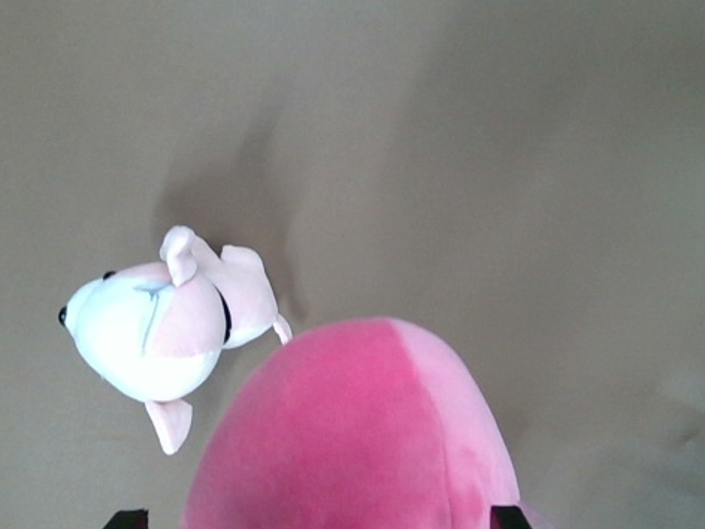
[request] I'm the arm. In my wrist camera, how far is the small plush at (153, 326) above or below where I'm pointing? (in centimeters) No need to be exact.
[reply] 2 up
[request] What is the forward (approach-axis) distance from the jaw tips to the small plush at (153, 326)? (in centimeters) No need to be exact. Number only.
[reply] 24
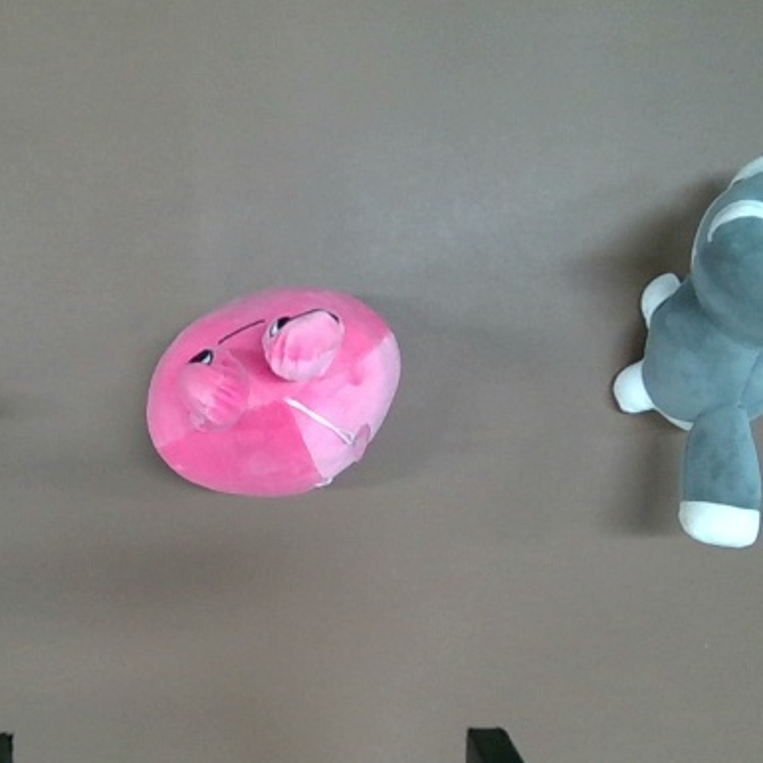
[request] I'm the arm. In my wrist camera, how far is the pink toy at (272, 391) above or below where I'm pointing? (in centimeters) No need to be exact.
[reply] 7 up
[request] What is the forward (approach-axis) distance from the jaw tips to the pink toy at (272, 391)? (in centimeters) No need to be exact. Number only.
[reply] 34
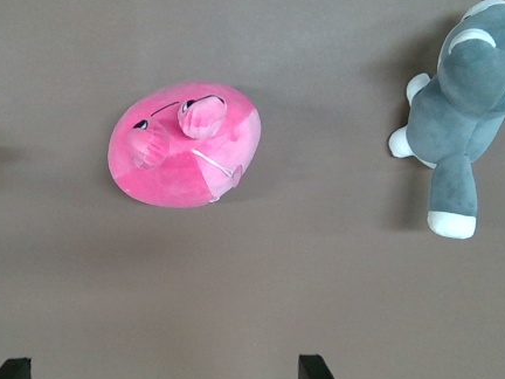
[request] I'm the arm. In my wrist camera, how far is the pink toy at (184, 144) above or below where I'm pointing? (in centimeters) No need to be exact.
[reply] 8 up
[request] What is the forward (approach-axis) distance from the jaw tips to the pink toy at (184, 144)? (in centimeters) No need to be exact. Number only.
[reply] 33
